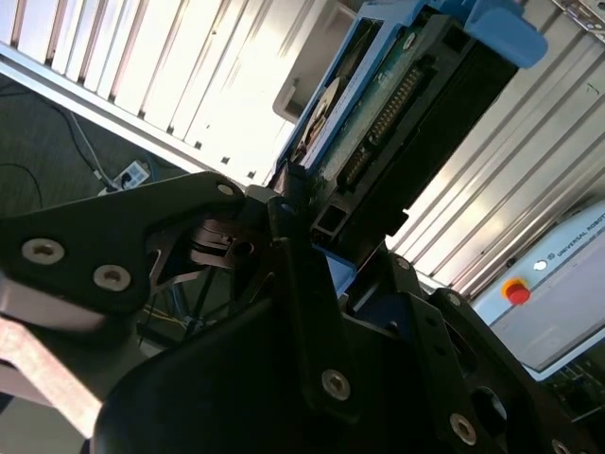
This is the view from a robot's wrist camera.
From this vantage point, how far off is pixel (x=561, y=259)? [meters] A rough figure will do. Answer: 0.52 meters or so.
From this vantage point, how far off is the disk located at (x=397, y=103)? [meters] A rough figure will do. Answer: 0.11 meters or so.
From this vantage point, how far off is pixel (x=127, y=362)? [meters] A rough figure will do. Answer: 0.07 meters or so.
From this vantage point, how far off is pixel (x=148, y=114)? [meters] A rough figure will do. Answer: 0.48 meters or so.
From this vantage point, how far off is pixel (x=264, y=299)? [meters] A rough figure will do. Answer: 0.09 meters or so.
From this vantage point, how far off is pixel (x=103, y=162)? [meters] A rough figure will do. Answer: 1.41 meters or so.
